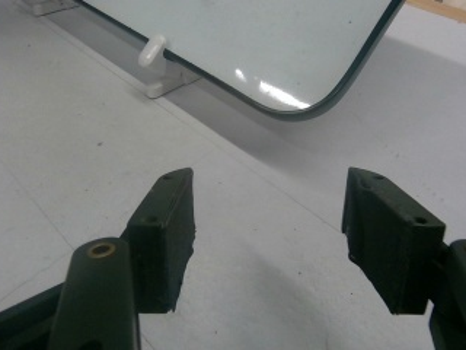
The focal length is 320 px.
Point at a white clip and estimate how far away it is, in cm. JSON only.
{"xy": [176, 76], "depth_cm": 21.7}
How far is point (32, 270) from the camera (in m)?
0.138
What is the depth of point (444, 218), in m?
0.166
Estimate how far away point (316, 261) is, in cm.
14.7
